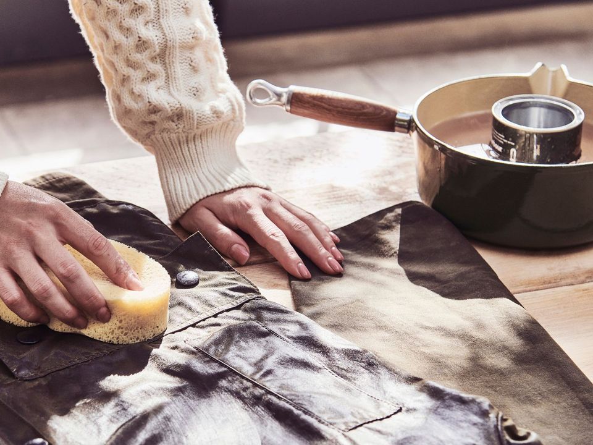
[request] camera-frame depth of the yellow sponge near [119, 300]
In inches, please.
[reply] 35.0
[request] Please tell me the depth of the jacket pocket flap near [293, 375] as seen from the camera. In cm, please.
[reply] 84.1
